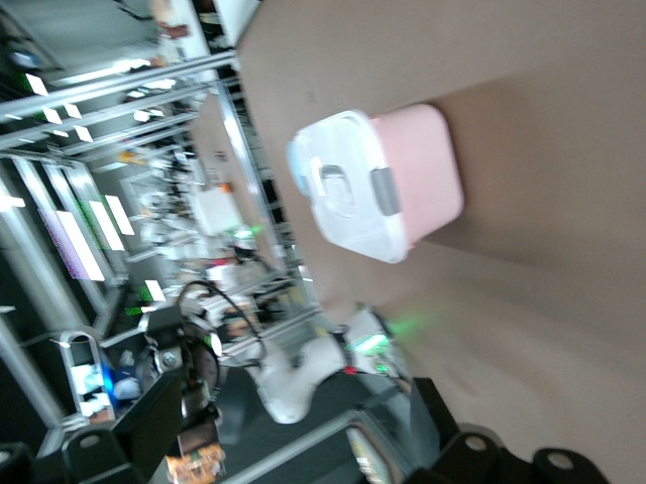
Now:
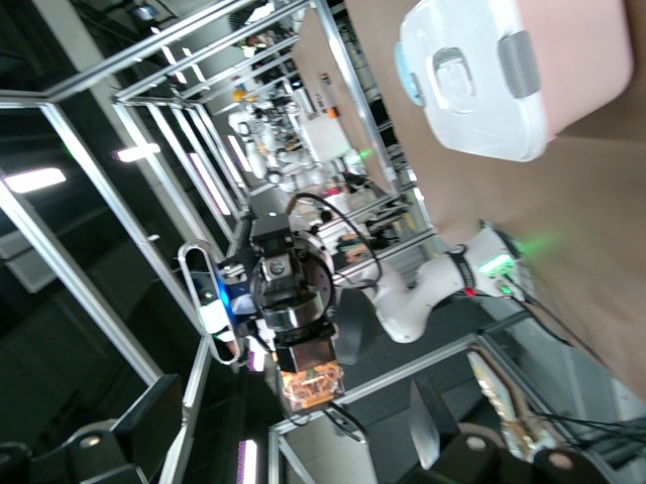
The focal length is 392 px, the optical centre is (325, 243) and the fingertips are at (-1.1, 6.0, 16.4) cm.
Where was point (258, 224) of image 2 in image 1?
[152, 316]
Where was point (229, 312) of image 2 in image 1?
[111, 397]
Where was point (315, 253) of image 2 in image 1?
[203, 338]
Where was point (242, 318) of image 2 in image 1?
[124, 402]
